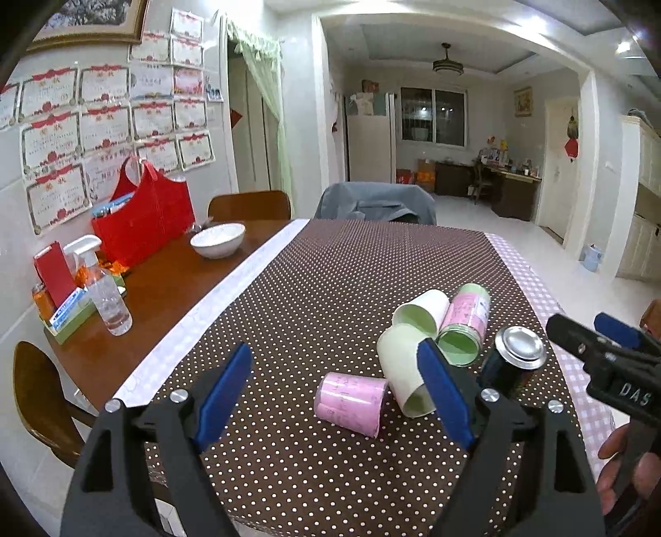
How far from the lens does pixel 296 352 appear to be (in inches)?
14.32

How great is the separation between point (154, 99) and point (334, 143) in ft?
6.708

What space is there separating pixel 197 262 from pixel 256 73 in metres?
1.736

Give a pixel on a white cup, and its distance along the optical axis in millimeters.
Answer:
(422,316), 335 millimeters

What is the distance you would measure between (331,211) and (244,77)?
1.931m

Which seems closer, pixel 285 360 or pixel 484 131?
pixel 285 360

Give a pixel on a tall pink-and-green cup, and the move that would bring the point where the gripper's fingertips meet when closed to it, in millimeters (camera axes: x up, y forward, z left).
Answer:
(465, 326), offset (-30, 164, -173)

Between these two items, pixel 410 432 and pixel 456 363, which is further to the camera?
pixel 456 363

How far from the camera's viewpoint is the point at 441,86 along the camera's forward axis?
3.488 metres

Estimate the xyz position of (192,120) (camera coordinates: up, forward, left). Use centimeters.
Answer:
(84.9, 102.7, 75.7)

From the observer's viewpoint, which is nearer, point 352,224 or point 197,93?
point 352,224

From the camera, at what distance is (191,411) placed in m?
0.065

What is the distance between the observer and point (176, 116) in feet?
2.963

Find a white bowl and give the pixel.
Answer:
[217,240]

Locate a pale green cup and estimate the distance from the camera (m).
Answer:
(403, 368), 0.254 m

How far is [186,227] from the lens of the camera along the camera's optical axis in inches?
36.02

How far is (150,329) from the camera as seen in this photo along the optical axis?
40.9 cm

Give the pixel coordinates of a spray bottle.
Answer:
(105, 298)

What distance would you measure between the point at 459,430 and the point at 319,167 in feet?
8.194

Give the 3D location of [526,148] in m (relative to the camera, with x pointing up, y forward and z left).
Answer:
(2.180, 2.943, -3.283)

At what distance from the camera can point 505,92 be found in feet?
9.966

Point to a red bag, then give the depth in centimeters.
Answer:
(143, 219), 68.3 centimeters

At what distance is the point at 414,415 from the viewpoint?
9.93 inches
